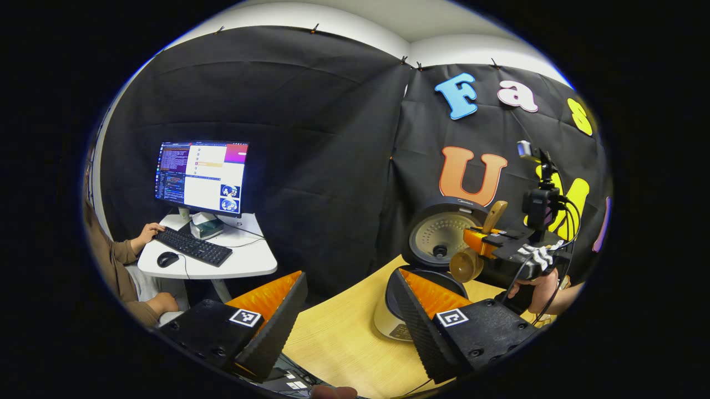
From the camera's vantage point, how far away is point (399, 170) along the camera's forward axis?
35.39 inches

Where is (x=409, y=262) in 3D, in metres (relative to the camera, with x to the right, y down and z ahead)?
(0.150, 0.187, 0.435)

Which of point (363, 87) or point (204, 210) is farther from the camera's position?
point (363, 87)

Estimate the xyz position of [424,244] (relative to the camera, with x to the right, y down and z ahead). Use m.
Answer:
(0.180, 0.124, 0.416)

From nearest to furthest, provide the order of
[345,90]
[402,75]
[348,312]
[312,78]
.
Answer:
[348,312]
[312,78]
[345,90]
[402,75]

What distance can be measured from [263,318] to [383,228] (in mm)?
944

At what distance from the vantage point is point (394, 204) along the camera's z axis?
3.098 feet

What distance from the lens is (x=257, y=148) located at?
679 millimetres

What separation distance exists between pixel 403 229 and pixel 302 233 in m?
0.534

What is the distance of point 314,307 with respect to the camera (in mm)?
408

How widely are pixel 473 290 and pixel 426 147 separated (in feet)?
2.620

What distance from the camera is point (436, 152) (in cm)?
78.8

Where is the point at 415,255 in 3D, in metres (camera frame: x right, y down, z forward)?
(0.161, 0.159, 0.420)

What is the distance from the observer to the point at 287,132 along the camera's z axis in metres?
0.713

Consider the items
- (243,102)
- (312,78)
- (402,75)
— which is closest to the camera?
(243,102)

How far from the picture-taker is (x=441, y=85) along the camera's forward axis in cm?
71.8

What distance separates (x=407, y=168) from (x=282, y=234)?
769 millimetres

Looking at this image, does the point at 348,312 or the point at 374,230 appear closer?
the point at 348,312

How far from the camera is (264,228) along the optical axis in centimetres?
83.2

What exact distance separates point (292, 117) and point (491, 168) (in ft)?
3.059

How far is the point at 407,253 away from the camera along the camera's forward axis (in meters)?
0.423

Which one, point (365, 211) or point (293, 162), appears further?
point (365, 211)

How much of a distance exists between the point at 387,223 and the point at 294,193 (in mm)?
531
